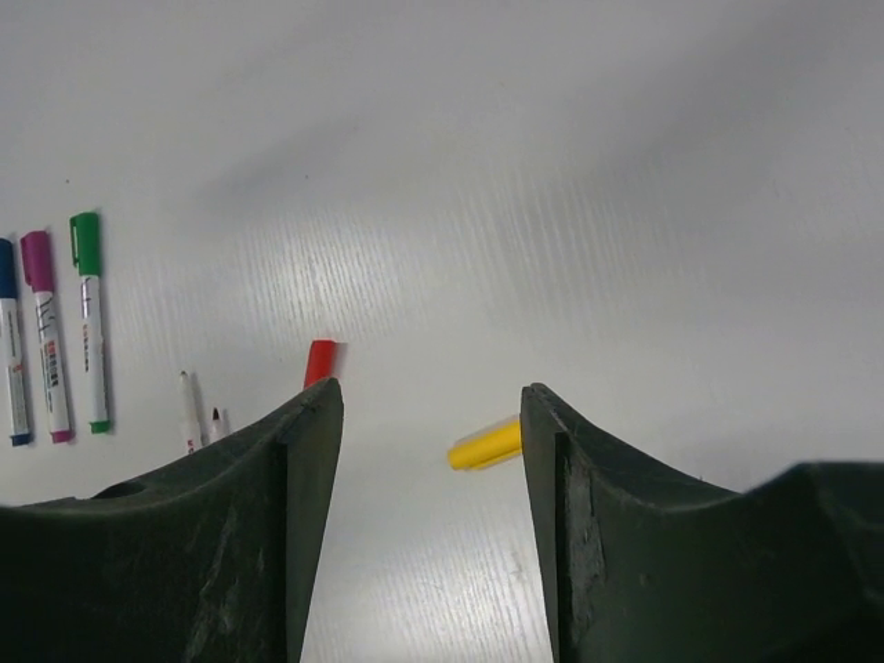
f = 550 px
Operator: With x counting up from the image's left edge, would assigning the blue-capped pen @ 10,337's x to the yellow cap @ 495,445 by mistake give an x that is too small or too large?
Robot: Too small
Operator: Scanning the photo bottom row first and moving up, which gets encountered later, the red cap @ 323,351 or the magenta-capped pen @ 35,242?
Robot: The magenta-capped pen
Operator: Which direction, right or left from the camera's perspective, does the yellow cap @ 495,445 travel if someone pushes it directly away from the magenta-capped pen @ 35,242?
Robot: Right
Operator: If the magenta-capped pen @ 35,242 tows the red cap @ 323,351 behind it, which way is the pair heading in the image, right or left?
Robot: Left
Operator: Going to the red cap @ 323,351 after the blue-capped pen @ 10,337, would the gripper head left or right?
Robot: Right
